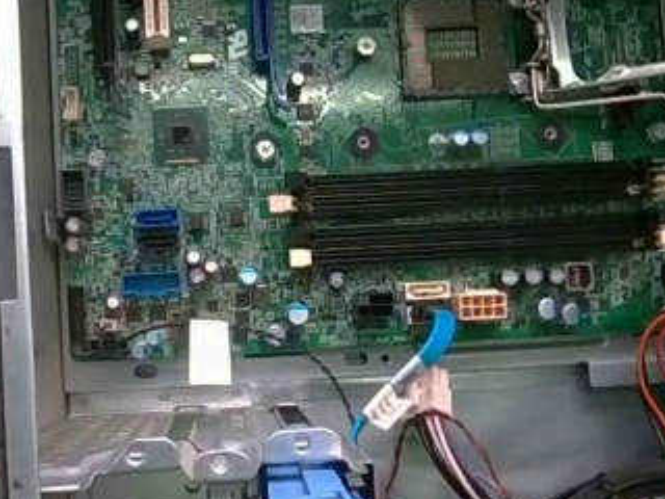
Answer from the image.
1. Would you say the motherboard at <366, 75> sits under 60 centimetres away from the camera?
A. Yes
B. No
A
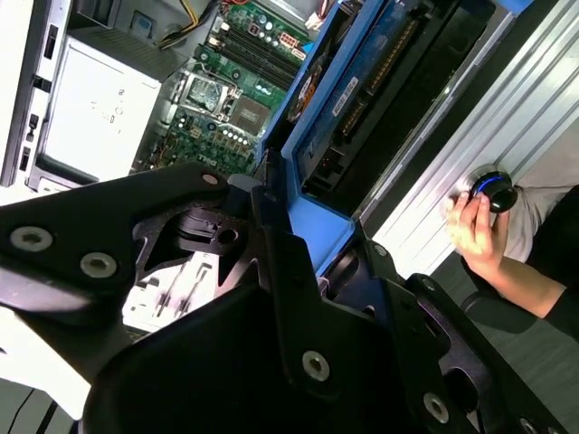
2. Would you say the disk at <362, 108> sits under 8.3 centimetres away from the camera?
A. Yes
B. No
B
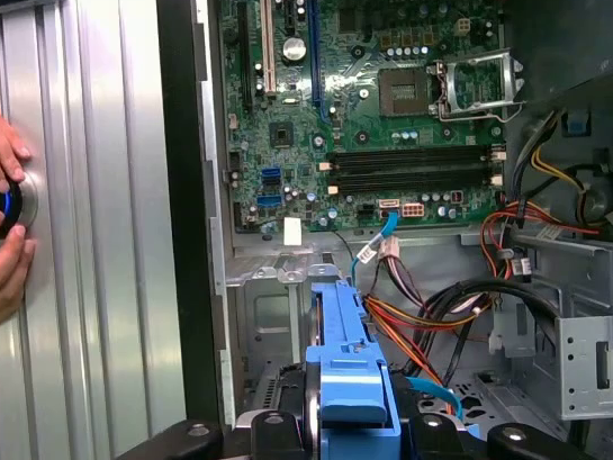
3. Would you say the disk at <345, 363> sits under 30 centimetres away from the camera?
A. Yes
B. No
A
